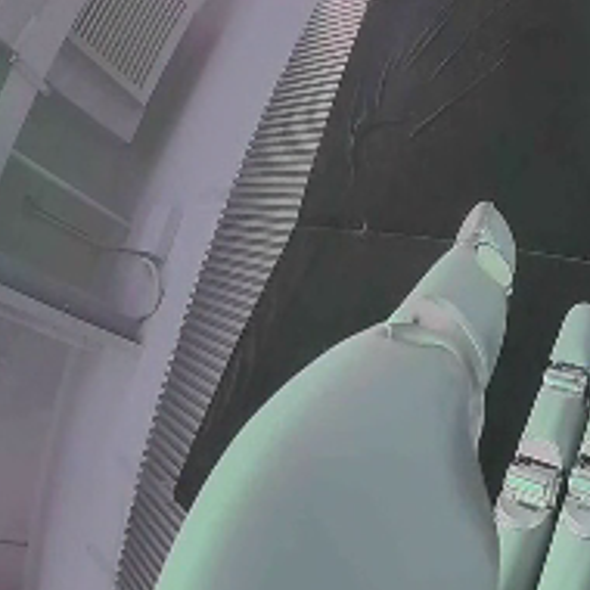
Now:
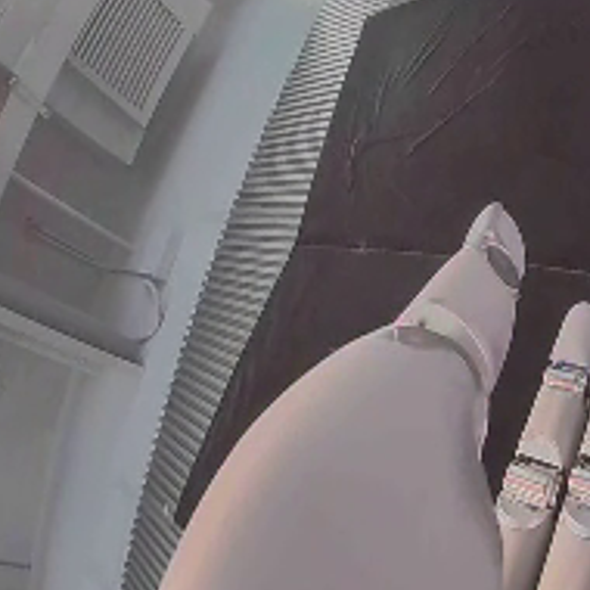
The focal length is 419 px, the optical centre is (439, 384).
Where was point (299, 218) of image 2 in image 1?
[300, 200]
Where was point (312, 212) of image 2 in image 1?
[312, 194]
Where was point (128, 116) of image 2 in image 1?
[128, 94]
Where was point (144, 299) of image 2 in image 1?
[143, 277]
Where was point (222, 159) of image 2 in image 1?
[222, 139]
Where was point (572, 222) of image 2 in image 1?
[572, 210]
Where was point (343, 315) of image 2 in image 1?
[343, 296]
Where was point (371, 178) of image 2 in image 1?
[372, 161]
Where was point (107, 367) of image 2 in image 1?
[105, 345]
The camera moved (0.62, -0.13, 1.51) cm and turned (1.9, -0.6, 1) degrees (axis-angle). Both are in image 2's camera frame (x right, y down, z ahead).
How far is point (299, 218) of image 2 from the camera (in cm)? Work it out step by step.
Same point in image 1: (300, 200)
Lens distortion: too large to triangulate
Depth: about 115.8 cm
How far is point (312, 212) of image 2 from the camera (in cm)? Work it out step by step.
Same point in image 1: (312, 194)
Lens distortion: too large to triangulate
Depth: about 112.1 cm
